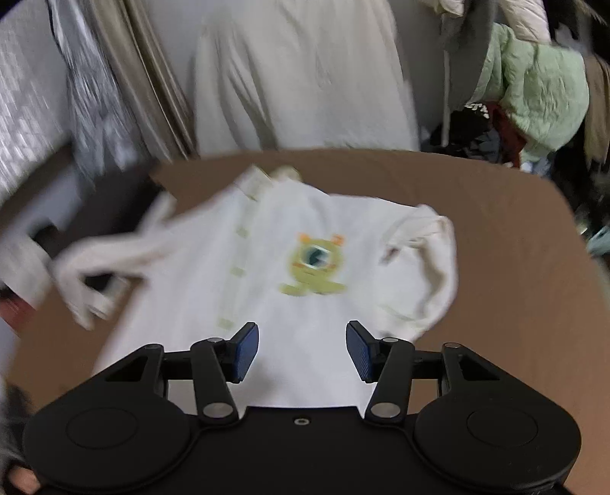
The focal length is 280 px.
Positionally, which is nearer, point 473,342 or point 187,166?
point 473,342

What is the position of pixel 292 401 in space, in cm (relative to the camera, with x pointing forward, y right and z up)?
(33.7, -0.6, -17.7)

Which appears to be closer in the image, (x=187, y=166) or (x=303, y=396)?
(x=303, y=396)

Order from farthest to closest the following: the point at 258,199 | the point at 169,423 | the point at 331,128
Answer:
the point at 331,128 > the point at 258,199 > the point at 169,423

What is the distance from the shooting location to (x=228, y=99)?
35.02 inches

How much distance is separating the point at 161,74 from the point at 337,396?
1.54 meters

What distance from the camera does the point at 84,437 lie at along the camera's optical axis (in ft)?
0.12

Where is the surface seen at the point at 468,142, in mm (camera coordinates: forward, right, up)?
(819, 615, 441)

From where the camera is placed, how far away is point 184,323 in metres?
0.45

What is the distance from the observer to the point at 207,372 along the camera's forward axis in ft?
0.24

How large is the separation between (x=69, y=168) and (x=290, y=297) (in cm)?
131.5

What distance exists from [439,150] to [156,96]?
1.34m

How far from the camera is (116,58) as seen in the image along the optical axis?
33.84 inches

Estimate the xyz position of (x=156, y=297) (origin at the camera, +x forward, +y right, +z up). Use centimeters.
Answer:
(49.5, -27.1, -6.3)

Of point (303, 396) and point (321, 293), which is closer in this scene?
point (303, 396)

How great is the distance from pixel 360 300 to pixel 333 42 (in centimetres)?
75.8

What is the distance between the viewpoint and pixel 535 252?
15.72 inches

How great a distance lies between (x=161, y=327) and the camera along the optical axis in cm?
45.5

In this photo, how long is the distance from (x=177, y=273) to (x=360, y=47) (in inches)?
31.05

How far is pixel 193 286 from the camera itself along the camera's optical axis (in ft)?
1.62

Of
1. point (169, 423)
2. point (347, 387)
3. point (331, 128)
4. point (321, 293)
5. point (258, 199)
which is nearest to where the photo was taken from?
point (169, 423)

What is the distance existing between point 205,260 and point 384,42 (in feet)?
2.57

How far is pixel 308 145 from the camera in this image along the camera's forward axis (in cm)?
89.9
